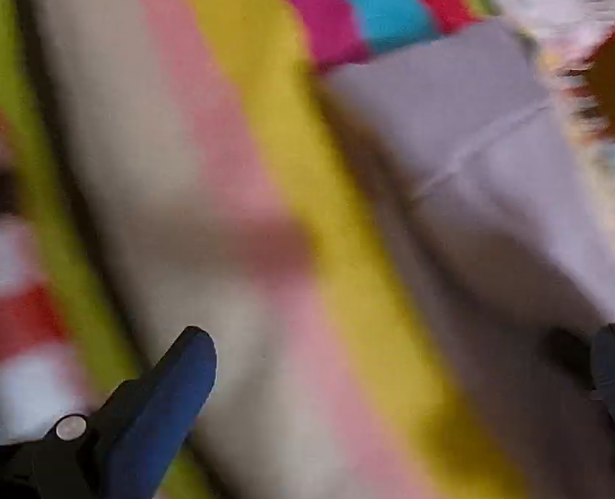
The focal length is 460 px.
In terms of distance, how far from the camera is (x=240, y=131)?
16.4 cm

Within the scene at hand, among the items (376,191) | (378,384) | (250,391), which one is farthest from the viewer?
(376,191)

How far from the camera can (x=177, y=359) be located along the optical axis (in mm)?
102

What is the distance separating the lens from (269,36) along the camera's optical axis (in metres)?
0.187

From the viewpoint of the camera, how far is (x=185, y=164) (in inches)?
6.06

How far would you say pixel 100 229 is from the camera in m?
0.145

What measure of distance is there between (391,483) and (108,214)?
13.1cm

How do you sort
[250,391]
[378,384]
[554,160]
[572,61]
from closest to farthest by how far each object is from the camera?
[250,391], [378,384], [554,160], [572,61]

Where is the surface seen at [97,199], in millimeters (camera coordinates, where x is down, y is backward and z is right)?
(-15, -148, -74)

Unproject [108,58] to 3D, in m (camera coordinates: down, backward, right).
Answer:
(-0.075, -0.167, -0.087)

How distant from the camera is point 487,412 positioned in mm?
169

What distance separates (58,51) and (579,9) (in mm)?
1155

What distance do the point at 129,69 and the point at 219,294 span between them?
9.9 centimetres

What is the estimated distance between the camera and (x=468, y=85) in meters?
0.204

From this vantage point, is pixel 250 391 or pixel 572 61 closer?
pixel 250 391

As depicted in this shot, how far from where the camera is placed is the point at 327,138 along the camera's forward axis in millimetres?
179

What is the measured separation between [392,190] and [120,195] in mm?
105

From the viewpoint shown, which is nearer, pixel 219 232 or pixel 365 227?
pixel 219 232

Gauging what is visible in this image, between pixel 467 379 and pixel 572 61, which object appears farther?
pixel 572 61

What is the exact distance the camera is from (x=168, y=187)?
0.151 meters

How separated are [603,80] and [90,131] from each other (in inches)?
63.58

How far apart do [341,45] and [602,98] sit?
1.512m

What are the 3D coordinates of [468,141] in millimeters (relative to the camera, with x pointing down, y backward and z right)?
(-49, -194, 72)
